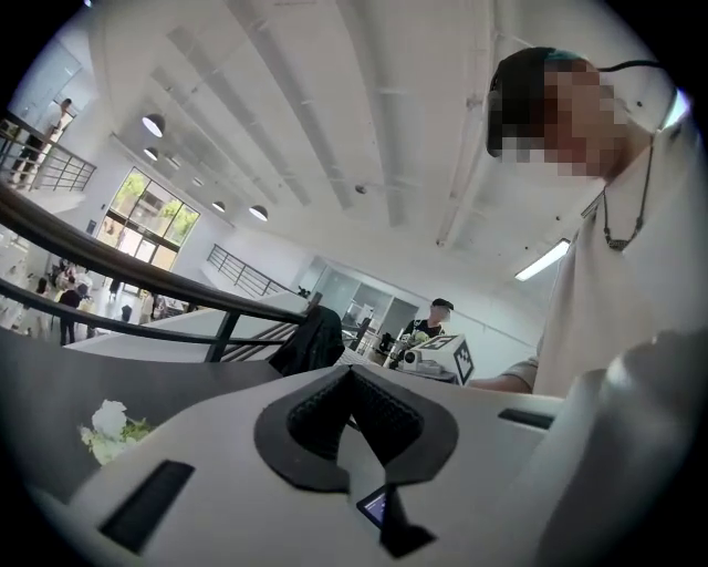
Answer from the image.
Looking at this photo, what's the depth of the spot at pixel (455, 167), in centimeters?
170.0 centimeters.
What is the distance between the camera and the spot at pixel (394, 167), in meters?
2.456 meters.
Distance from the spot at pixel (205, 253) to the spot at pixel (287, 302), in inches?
204.2 inches.
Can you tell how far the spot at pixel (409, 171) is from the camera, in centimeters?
237.1 centimeters.
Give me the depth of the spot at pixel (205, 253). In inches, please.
202.7 inches.
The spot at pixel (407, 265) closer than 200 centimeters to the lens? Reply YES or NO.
NO.
